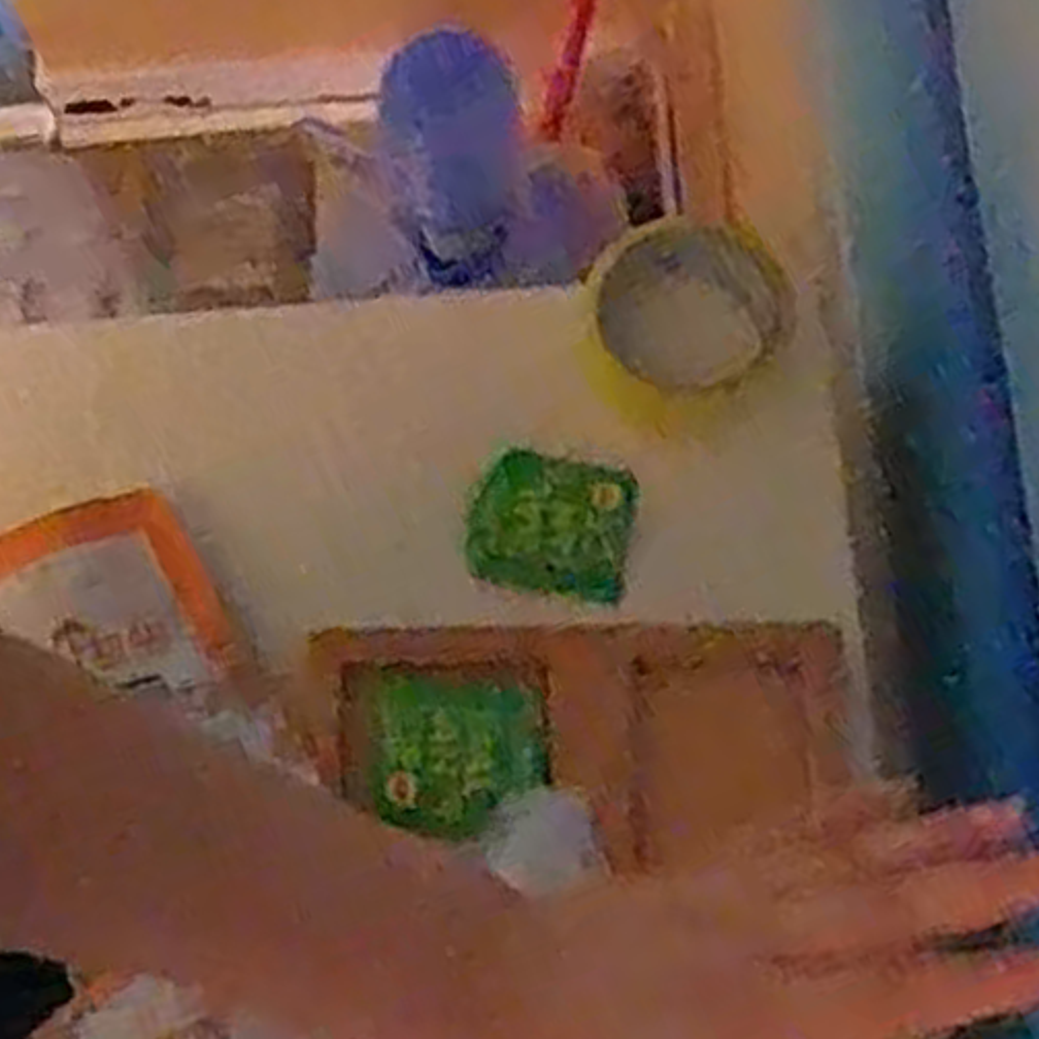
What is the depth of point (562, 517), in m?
0.740
